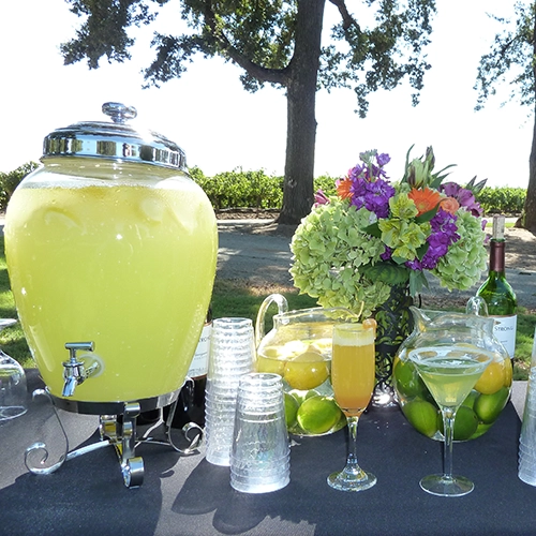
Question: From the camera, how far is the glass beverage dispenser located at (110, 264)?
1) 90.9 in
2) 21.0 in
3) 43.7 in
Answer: 3

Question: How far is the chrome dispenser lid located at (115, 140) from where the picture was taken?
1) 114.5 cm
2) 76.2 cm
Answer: 1

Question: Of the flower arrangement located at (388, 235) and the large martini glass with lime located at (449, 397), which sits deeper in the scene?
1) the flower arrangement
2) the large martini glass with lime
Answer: 1

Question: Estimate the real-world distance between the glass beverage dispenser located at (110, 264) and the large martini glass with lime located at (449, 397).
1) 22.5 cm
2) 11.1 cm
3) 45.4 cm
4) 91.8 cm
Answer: 3

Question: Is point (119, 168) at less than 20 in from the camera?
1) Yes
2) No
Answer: 2

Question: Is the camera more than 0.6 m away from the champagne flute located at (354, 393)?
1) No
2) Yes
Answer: 2

